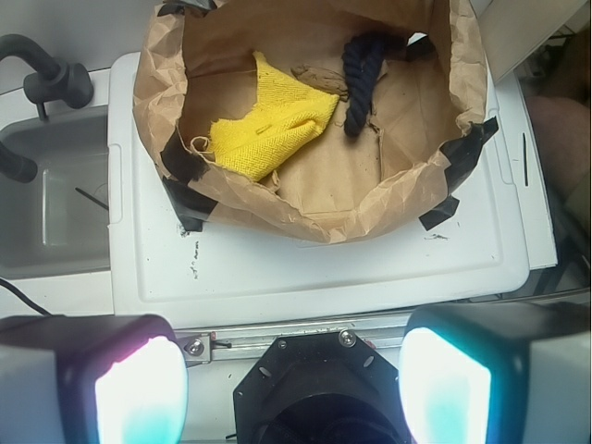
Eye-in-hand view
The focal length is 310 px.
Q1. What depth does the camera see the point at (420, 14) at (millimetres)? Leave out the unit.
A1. 230

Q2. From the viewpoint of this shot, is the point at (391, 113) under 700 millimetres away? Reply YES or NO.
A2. YES

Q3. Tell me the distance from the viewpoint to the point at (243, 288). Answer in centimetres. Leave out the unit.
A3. 28.1

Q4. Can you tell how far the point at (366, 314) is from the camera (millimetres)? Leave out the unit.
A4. 283

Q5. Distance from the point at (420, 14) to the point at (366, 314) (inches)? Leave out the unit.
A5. 10.2

